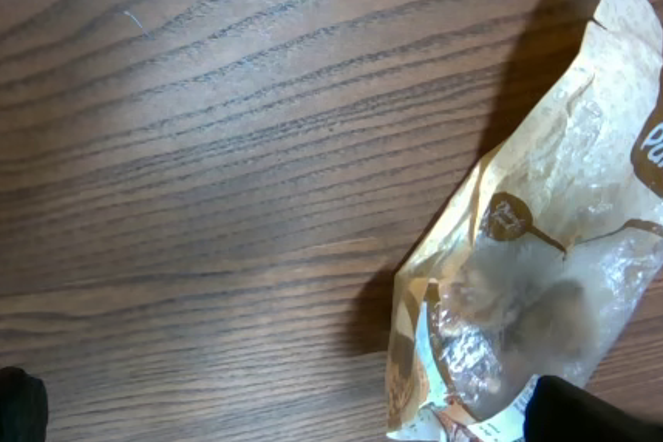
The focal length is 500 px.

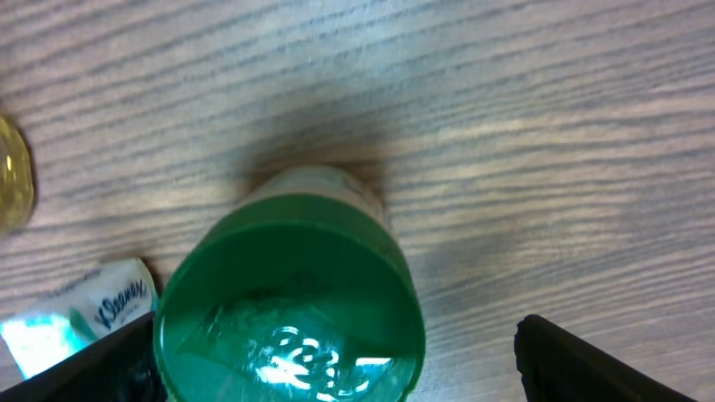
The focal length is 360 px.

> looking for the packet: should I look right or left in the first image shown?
right
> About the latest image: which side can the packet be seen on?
left
